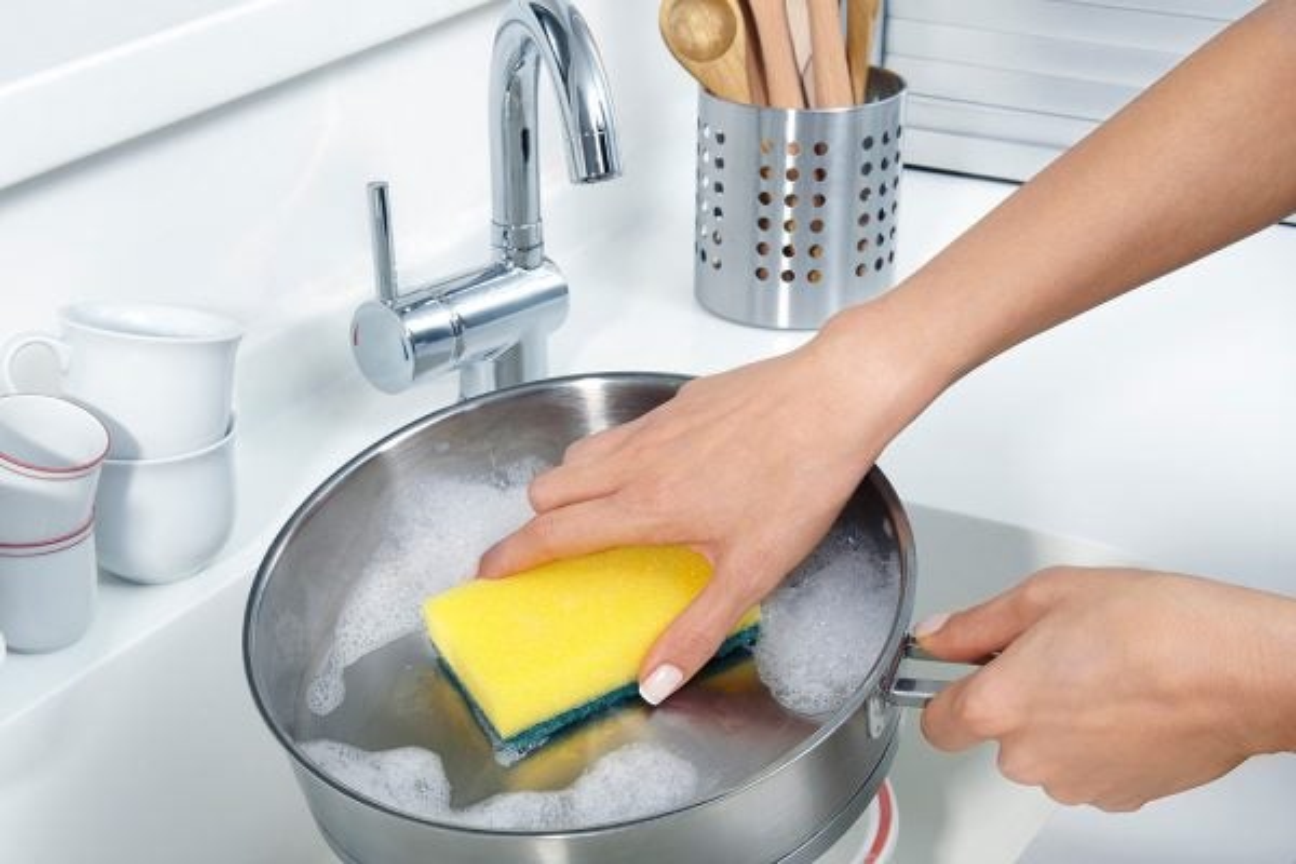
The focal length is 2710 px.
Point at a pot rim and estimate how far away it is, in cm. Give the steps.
Position in the image: (709, 800)
Endpoints: (249, 592), (903, 638)
Size in pixels = √((903 − 249)² + (638 − 592)²) = 656 px
Actual size ≈ 24.9 cm
Distance = focal length × actual size ÷ size in pixels = 2710 × 24.9 ÷ 656 = 102.9 cm
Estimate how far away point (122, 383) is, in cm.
116.0
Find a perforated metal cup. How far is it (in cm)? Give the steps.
Position in the image: (798, 206)
Endpoints: (733, 318), (873, 70)
Size in pixels = √((873 − 733)² + (318 − 70)²) = 285 px
Actual size ≈ 15.6 cm
Distance = focal length × actual size ÷ size in pixels = 2710 × 15.6 ÷ 285 = 148.3 cm
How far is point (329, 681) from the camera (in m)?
1.132
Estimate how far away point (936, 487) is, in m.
1.389
